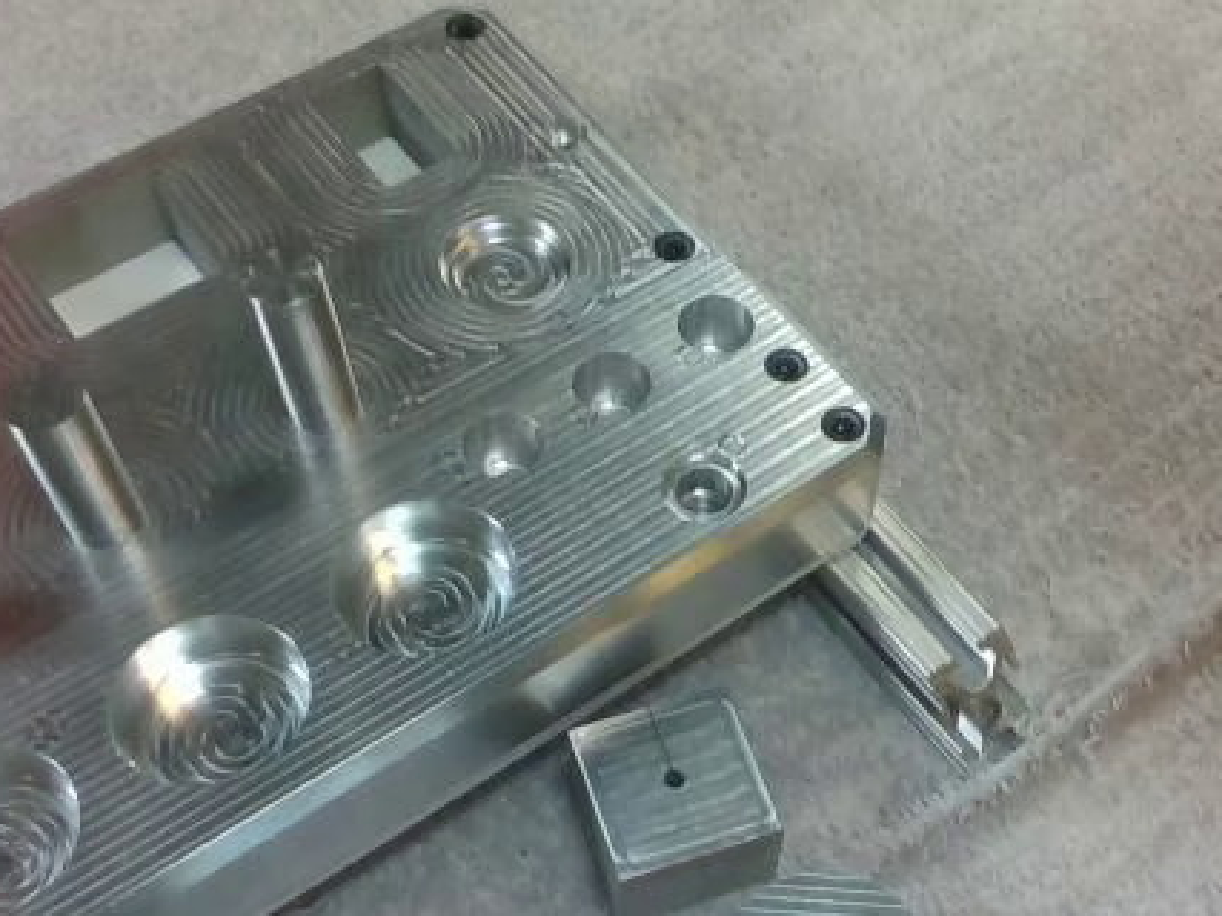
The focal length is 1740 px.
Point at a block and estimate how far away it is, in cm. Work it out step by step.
Position in the image: (673, 805)
Edges: (642, 709), (706, 899)
Span in the image = sqrt((706 - 642)^2 + (899 - 709)^2) = 200 px
Physical span ≈ 4.6 cm
Distance from the camera = focal length * physical span / span in the image = 1740 * 4.6 / 200 = 40.0 cm
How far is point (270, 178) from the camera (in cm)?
44.1
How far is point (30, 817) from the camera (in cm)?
35.5
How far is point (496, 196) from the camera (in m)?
0.442
